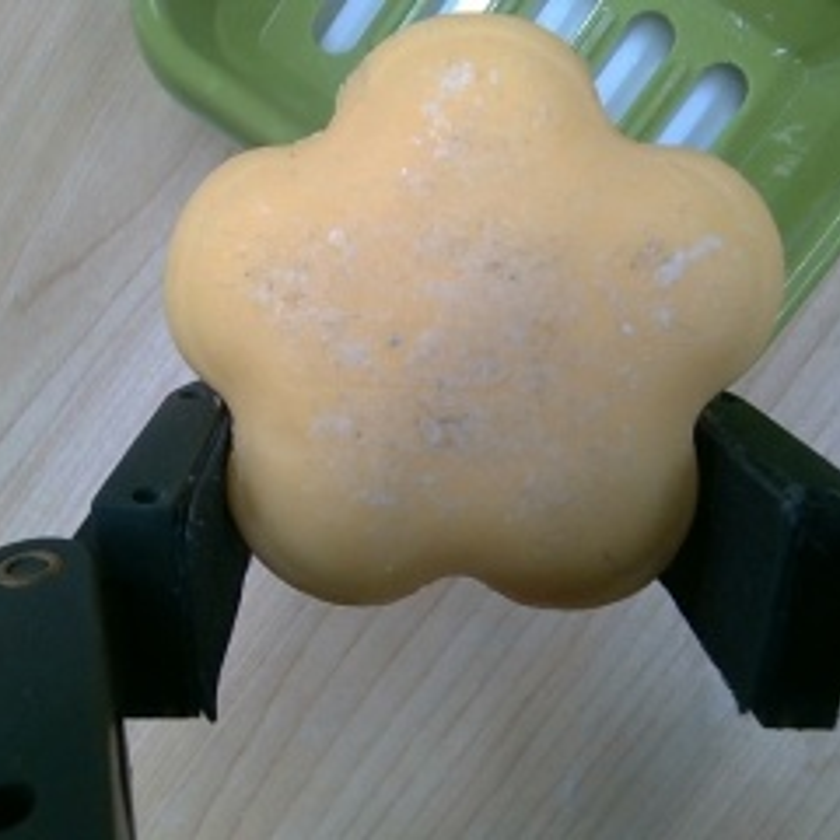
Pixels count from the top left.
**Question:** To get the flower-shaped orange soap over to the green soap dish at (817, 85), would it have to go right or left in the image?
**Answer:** Right.

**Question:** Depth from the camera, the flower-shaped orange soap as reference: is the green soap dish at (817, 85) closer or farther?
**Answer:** Farther.

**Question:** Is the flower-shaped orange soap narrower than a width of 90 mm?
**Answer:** Yes.

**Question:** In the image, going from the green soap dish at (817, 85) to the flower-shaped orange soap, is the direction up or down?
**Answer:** Down.

